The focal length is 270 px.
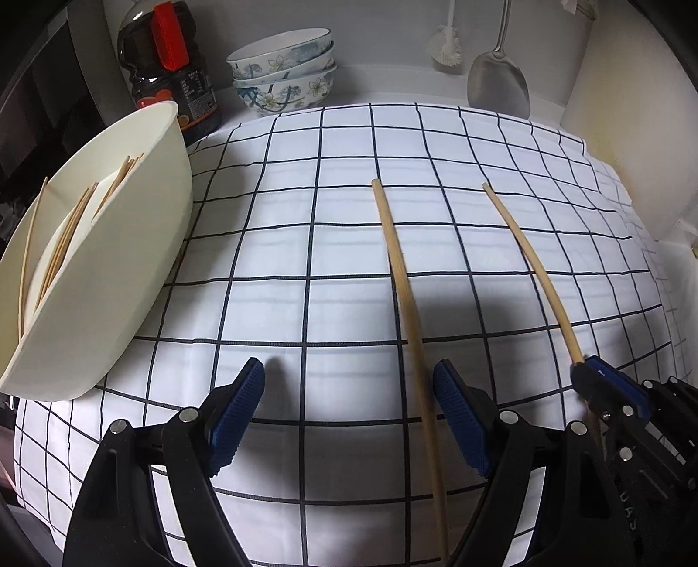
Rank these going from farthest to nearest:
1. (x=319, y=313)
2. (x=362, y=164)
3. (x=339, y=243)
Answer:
(x=362, y=164) > (x=339, y=243) > (x=319, y=313)

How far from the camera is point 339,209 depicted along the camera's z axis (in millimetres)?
173

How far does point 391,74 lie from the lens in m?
0.27

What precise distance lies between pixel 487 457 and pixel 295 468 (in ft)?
0.27

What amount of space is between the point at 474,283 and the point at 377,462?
109 mm

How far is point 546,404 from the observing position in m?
0.11

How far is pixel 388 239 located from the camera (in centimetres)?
15.5

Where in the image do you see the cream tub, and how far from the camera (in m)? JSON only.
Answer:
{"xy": [131, 271], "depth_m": 0.103}

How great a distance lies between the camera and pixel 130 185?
0.279ft

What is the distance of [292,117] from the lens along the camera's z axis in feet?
0.71

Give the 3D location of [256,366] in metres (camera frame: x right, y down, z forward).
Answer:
(-0.040, 0.032, 0.106)

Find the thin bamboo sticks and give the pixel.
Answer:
(66,236)

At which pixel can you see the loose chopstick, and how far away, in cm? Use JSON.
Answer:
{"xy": [408, 314], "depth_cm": 13.3}

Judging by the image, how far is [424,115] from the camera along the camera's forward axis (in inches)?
8.39

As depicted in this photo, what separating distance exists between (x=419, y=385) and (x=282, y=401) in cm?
6.4

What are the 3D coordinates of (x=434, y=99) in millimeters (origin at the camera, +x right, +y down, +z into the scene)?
(119, -267, 288)

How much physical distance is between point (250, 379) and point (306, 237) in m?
0.09

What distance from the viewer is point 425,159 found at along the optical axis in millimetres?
200

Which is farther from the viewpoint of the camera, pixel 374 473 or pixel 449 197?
pixel 449 197

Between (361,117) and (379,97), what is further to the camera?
(379,97)
